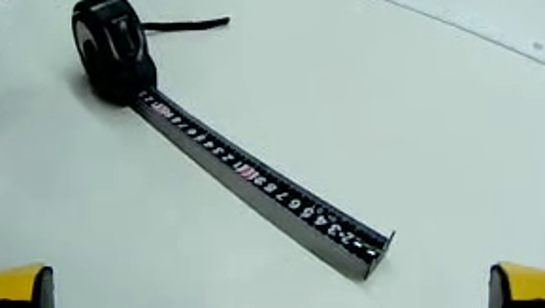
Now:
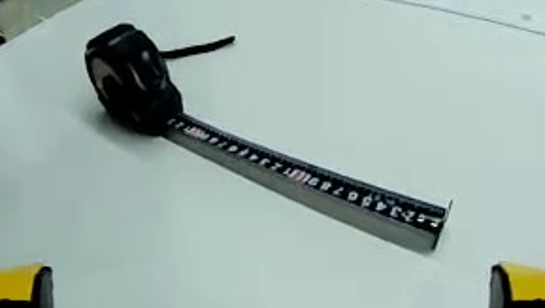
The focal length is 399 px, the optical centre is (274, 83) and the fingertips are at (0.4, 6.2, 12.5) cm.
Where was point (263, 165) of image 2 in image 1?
[215, 154]
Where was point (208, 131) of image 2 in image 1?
[173, 110]
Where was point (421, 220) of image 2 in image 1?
[358, 245]
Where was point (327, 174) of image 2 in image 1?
[275, 176]
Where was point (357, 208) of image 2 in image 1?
[295, 218]
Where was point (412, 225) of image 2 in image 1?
[346, 249]
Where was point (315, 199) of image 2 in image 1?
[258, 199]
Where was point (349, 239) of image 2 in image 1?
[285, 248]
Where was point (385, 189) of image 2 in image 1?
[329, 204]
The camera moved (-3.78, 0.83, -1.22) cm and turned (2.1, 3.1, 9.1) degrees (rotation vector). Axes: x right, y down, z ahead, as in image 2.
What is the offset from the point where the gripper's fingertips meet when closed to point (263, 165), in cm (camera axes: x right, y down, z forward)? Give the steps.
Same point in image 1: (215, 154)
Lens distortion: small
Corrected for the turn = (215, 154) rotated by (-2.1, -3.1, -9.1) degrees = (206, 180)
Parallax in x = 206 − 263 = -57 px
Pixels from centre = 206 − 274 = -68 px
Depth = (focal length × move right − pixels from centre × move ahead) / parallax = (399 × (-3.78) − (-68) × (-1.22)) / (-57) = (-1508.22 − 82.96) / (-57) = -1591.18 / (-57) = 27.9 cm
Right of the camera = (x − centre x) × depth / focal length = (263 − 274) × 27.9 / 399 = -0.8 cm
Down from the camera = (y − centre y) × depth / focal length = (165 − 83) × 27.9 / 399 = 5.7 cm
Offset = (right, down, depth) − fingertips = (-0.8, 5.7, 27.9) − (0.4, 6.2, 12.5) = (-1.2, -0.5, 15.4) cm
If I closed now, would that point be between the fingertips? no
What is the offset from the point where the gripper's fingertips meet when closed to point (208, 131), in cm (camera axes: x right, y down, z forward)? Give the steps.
Same point in image 1: (173, 110)
Lens distortion: small
Corrected for the turn = (173, 110) rotated by (-2.1, -3.1, -9.1) degrees = (156, 143)
Parallax in x = 156 − 208 = -52 px
Pixels from centre = 156 − 274 = -118 px
Depth = (focal length × move right − pixels from centre × move ahead) / parallax = (399 × (-3.78) − (-118) × (-1.22)) / (-52) = (-1508.22 − 143.96) / (-52) = -1652.18 / (-52) = 31.8 cm
Right of the camera = (x − centre x) × depth / focal length = (208 − 274) × 31.8 / 399 = -5.3 cm
Down from the camera = (y − centre y) × depth / focal length = (131 − 83) × 31.8 / 399 = 3.8 cm
Offset = (right, down, depth) − fingertips = (-5.3, 3.8, 31.8) − (0.4, 6.2, 12.5) = (-5.7, -2.4, 19.3) cm
If I closed now, would that point be between the fingertips? no
